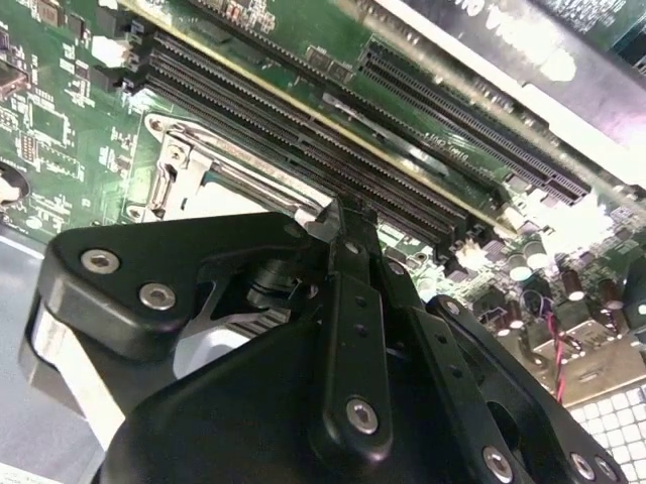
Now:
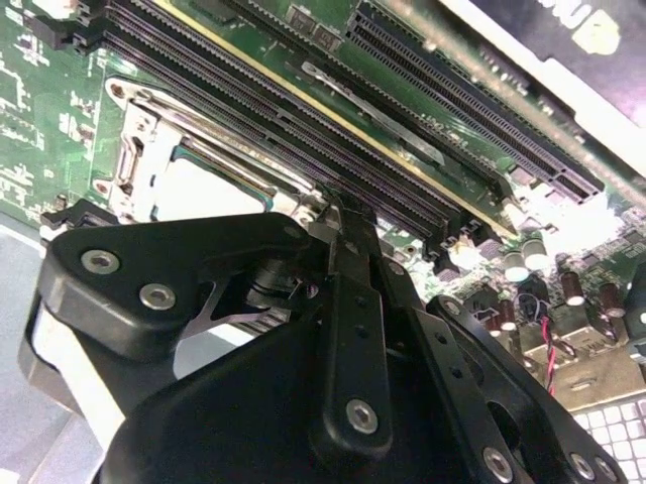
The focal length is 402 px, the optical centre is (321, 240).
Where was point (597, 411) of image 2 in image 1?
[605, 399]
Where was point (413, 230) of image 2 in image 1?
[423, 238]
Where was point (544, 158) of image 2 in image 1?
[536, 166]
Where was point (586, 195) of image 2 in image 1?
[576, 196]
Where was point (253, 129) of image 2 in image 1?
[277, 153]
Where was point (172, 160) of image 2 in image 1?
[202, 185]
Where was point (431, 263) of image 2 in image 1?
[441, 267]
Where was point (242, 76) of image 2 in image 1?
[267, 107]
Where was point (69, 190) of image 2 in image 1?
[103, 216]
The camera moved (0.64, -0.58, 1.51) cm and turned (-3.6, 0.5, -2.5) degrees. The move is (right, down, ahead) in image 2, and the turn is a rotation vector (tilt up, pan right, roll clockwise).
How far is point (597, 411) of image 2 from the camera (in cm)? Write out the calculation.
Same point in image 1: (605, 399)
Lens distortion: small
With the camera's turn undone = (605, 399) rotated by (3.6, -0.5, 2.5) degrees = (587, 381)
Disparity in y = 381 - 411 = -30 px
Pixels from centre = 381 - 240 = 141 px
Depth = (focal length * move down - pixels from centre * move ahead) / disparity = (402 * (-0.58) - 141 * 1.51) / (-30) = (-233.16 - 212.91) / (-30) = -446.07 / (-30) = 14.9 cm
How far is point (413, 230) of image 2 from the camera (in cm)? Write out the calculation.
Same point in image 1: (423, 238)
Lens distortion: small
With the camera's turn undone = (423, 238) rotated by (3.6, -0.5, 2.5) degrees = (420, 217)
Disparity in y = 217 - 230 = -13 px
Pixels from centre = 217 - 240 = -23 px
Depth = (focal length * move down - pixels from centre * move ahead) / disparity = (402 * (-0.58) - (-23) * 1.51) / (-13) = (-233.16 - (-34.73)) / (-13) = -198.43 / (-13) = 15.3 cm
